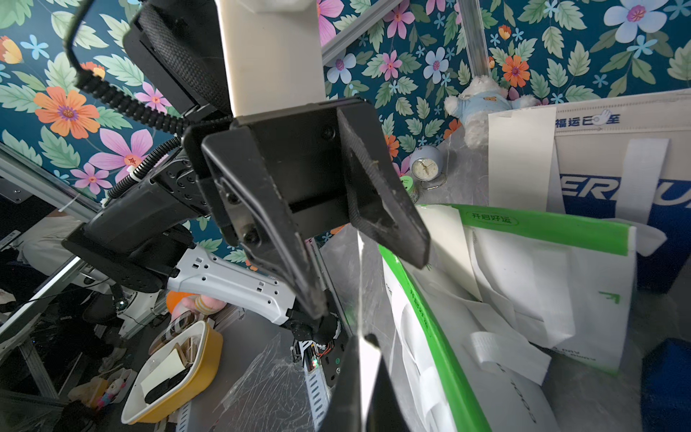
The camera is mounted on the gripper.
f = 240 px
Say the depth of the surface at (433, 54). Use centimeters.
67.7
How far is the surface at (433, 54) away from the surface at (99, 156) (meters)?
0.844
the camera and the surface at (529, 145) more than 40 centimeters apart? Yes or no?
no
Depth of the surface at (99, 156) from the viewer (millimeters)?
528
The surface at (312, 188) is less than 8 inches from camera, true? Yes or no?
yes
